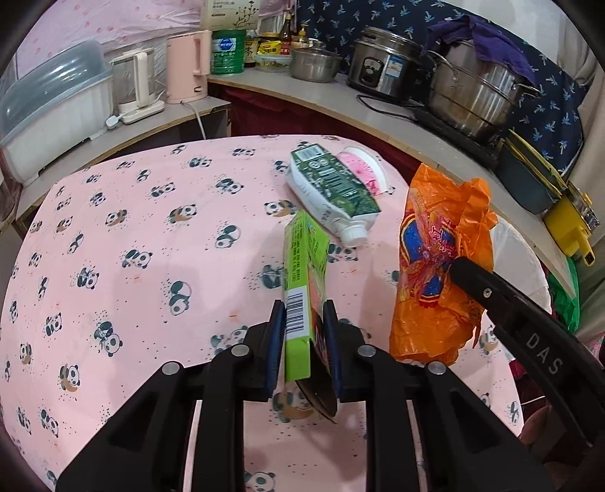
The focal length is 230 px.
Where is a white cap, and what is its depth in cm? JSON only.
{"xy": [354, 234], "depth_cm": 22.7}
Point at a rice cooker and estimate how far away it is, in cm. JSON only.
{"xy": [385, 64], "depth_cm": 53.7}
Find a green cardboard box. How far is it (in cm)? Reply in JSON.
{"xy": [304, 287], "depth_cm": 11.7}
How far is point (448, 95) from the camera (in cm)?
43.0
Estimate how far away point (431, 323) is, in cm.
12.5
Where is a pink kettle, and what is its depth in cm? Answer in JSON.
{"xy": [188, 68], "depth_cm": 48.4}
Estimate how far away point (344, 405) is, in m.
0.146
